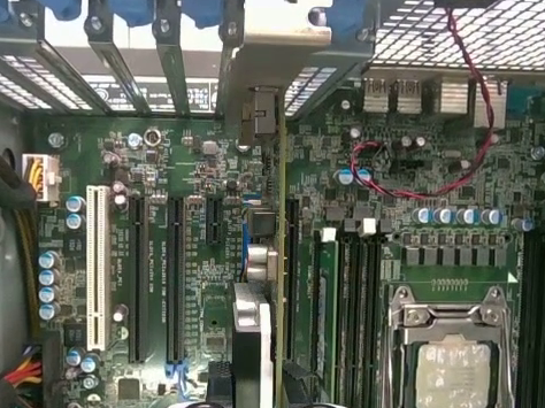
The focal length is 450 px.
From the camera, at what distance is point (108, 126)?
24.0 cm

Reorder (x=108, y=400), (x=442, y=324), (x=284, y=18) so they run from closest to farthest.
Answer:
(x=284, y=18) → (x=108, y=400) → (x=442, y=324)

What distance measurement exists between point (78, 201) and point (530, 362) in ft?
0.894

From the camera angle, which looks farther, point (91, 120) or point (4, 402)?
point (91, 120)

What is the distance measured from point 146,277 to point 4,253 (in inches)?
2.81

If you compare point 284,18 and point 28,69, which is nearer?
point 284,18

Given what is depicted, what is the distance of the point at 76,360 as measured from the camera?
0.228 meters

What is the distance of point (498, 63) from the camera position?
0.727 feet

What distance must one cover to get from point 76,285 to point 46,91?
0.337 feet

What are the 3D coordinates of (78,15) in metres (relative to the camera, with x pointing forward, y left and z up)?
(0.130, 0.056, 0.055)

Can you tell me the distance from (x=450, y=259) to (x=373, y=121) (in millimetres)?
88

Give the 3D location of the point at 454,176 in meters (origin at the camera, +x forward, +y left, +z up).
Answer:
(0.267, -0.103, 0.015)

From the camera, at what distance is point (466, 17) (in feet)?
0.547

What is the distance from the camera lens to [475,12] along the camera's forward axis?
16.3cm

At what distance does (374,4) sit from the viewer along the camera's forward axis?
0.146 m

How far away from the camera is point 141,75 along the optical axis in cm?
17.4

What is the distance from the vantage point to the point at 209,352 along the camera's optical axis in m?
0.245

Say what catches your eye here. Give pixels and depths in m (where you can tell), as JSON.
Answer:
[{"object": "processor socket", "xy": [454, 374], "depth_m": 0.259}, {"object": "green motherboard", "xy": [177, 262], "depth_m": 0.243}, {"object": "gpu", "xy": [256, 297]}]
